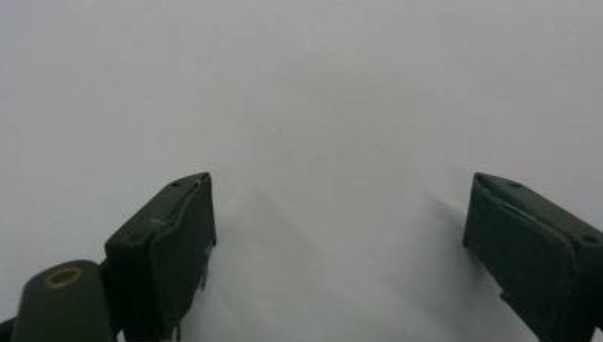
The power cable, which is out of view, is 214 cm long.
### What's the distance to pixel (311, 244) from the camera position? Use a full sentence.
The camera sees pixel (311, 244) at a depth of 106 mm.

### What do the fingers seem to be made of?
They look like dark, hard plastic or painted metal.

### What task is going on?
No clear task is visible, as the open gripper is just facing an empty, pale surface.

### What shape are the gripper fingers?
Blocky, with angled edges

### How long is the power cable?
214 cm

### Who is nearer to the camera, the white table sheet at pixel (310, 87) or pixel (108, 3)? Use a full sentence.
Measured from the camera, the closer of the white table sheet at pixel (310, 87) and pixel (108, 3) is the white table sheet at pixel (310, 87).

